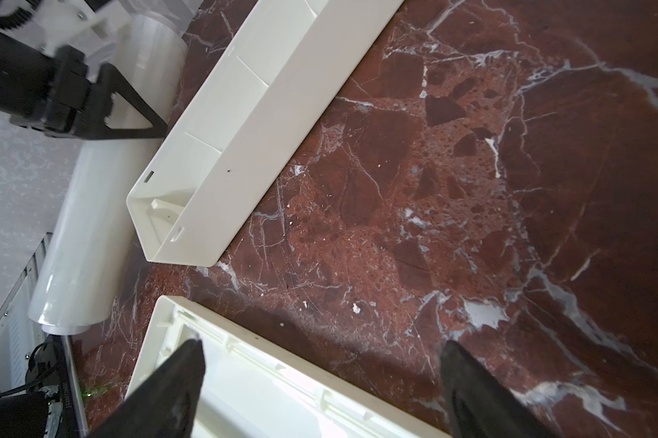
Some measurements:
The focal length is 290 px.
Query: Give me the side offset to the translucent plastic wrap roll @ (86, 257), measured from the fingertips. In millimeters, please. Use a full sentence.
Result: Compared with the fingertips, the translucent plastic wrap roll @ (86, 257) sits off to the side by 236 mm left.
Query: From the fingertips, how far forward (along the gripper axis) is the translucent plastic wrap roll @ (86, 257) (millimeters)? Use a full sentence.
Result: The approach-axis offset between the TCP and the translucent plastic wrap roll @ (86, 257) is 165 mm.
